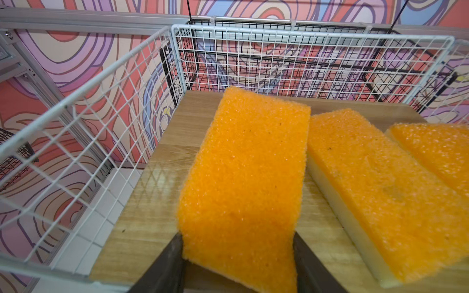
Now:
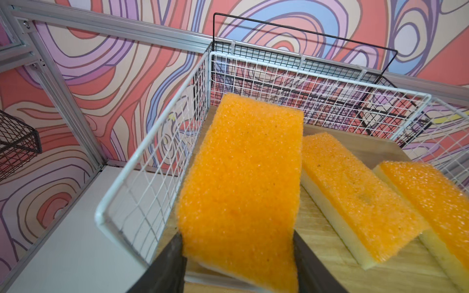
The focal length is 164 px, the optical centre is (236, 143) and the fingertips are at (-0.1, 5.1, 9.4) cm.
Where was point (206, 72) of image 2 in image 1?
[173, 51]
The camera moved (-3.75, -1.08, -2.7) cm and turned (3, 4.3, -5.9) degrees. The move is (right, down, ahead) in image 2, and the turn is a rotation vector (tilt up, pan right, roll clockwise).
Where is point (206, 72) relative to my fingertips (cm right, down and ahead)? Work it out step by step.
In image 1: (173, 51)
Lens distortion: small
With the camera's turn undone = (173, 51) rotated by (-3, -4.3, 5.9) degrees = (170, 53)
Shift in x = 170 − 206 = -36 px
Pixels from centre = 170 − 236 = -66 px
Depth = (focal length × move right − pixels from centre × move ahead) ÷ shift = (164 × (-3.75) − (-66) × (-2.7)) ÷ (-36) = (-615 − 178.2) ÷ (-36) = -793.2 ÷ (-36) = 22.0 cm
Right of the camera ≈ -4.0 cm
Down from the camera ≈ -9.0 cm
From the fingertips = (right, down, depth) − fingertips = (-4.0, -9.0, 22.0) − (-0.1, 5.1, 9.4) = (-3.9, -14.1, 12.6) cm
If I closed now, would that point be between the fingertips? no
